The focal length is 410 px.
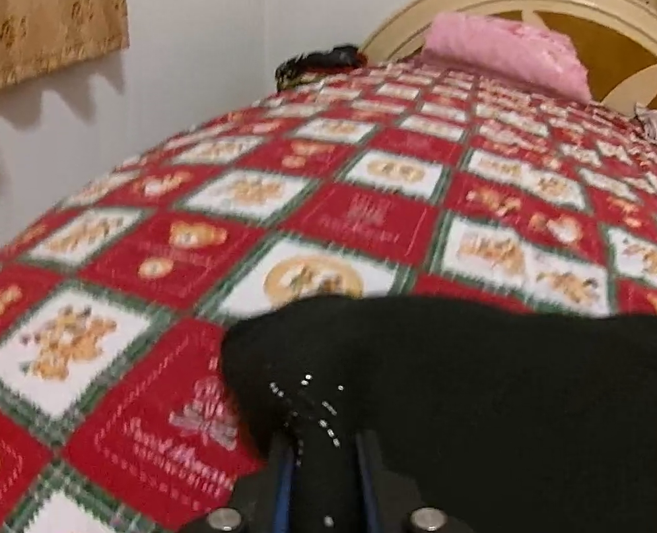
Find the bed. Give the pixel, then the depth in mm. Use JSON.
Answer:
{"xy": [121, 351], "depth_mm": 172}

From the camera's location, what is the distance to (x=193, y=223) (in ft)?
0.900

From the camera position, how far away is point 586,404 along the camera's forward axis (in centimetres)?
12.8

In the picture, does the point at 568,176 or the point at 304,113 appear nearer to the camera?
the point at 568,176

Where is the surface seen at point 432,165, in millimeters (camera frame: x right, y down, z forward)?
(104, -105, 394)

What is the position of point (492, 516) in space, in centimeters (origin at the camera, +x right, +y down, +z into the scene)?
(5.1, 7.4, 9.9)

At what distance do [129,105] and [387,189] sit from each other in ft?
3.918

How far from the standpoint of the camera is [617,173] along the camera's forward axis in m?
0.498

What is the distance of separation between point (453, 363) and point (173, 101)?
151.1cm

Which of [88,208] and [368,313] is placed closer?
[368,313]

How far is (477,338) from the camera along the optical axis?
13.8cm

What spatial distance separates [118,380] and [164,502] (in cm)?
6.4

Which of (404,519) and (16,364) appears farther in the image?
(16,364)

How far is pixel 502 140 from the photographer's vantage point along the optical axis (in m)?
0.520

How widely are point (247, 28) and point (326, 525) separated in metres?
1.917

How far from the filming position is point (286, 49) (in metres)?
1.732

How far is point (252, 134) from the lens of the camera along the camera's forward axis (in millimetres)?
464

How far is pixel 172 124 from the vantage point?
54.24 inches
